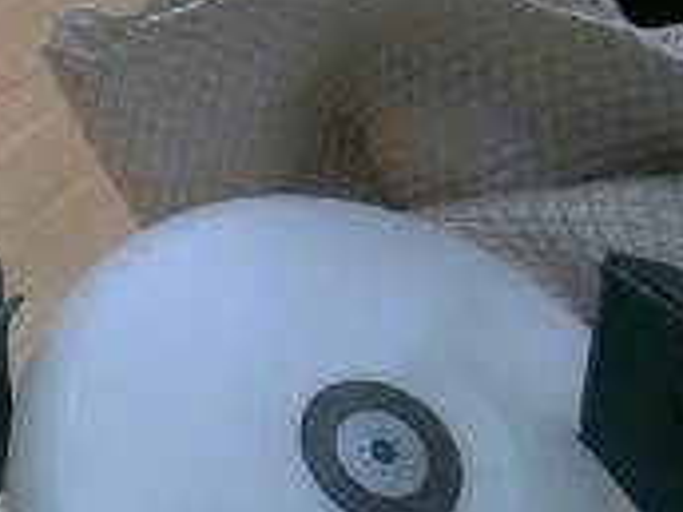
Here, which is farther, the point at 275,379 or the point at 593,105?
the point at 593,105

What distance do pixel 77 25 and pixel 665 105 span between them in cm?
8.6

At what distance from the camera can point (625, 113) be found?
0.13 metres

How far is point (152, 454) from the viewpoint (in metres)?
0.07

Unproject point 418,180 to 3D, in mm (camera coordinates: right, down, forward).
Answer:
(12, -12, 142)

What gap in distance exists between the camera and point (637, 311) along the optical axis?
8.8cm

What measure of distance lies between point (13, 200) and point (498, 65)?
179 mm

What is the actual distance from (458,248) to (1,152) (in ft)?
0.69

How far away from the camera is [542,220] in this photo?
0.442ft

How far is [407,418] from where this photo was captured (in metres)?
0.09

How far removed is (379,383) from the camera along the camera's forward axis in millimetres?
88

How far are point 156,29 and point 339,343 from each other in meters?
0.06

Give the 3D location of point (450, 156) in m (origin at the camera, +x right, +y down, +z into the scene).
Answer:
(0.016, -0.016, 0.139)

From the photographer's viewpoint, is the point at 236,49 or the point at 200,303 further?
the point at 236,49

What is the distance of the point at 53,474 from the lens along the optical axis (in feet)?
0.23

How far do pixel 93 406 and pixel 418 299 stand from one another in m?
0.04

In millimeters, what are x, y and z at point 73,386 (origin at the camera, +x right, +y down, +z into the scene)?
(-25, 12, 77)

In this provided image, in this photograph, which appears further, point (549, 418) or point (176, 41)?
point (176, 41)

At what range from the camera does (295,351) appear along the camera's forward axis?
0.285ft

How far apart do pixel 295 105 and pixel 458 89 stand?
0.080 ft

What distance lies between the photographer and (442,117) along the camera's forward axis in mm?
136
